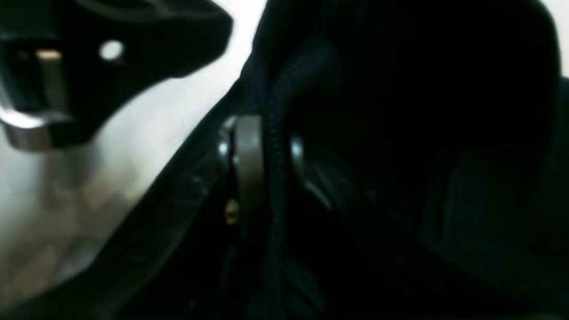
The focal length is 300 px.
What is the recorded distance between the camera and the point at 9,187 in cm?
19.0

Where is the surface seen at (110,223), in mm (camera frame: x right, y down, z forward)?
(-108, 39, 179)

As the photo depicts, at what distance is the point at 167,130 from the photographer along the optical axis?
188 millimetres

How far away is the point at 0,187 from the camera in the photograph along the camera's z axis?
0.191m

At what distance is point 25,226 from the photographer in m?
0.184

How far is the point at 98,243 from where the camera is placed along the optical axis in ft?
0.580

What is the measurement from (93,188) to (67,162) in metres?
0.027

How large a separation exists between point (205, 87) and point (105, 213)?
0.331 ft

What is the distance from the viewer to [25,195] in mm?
188

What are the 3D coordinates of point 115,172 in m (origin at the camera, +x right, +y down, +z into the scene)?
(-0.108, 0.008, 0.185)

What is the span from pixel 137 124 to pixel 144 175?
3.5 cm

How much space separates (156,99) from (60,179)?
0.082 metres

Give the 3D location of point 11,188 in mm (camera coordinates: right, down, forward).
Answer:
(-184, 19, 190)

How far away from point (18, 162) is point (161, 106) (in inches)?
4.26

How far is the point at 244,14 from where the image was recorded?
197mm

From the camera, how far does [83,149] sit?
0.190 meters

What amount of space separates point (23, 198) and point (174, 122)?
11.4cm

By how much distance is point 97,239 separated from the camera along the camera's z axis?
17.8 cm
